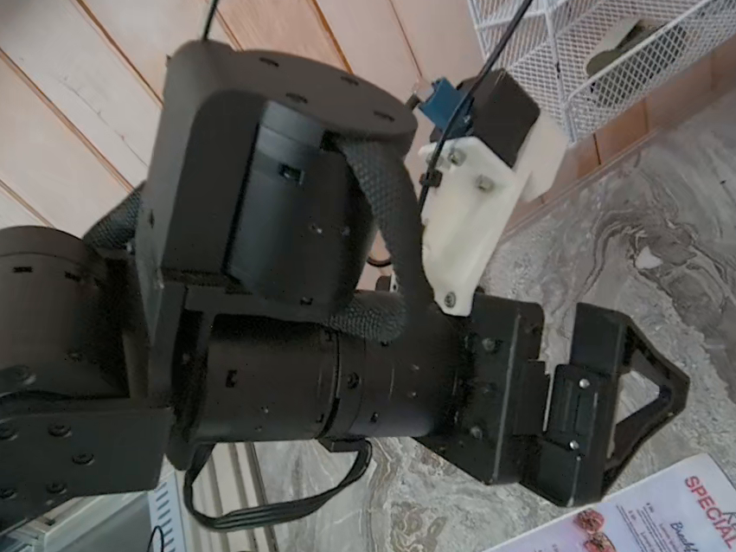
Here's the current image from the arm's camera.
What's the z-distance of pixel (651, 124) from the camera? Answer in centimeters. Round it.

59 centimeters from the camera.

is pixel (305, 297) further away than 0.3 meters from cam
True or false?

False.

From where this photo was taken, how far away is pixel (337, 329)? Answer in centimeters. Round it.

I'd estimate 17 centimeters.

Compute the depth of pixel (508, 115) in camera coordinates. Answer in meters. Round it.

Depth: 0.22 meters.

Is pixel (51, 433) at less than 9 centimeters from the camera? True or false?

False.

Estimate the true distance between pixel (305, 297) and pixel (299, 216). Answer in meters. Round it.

My estimate is 0.02 meters.

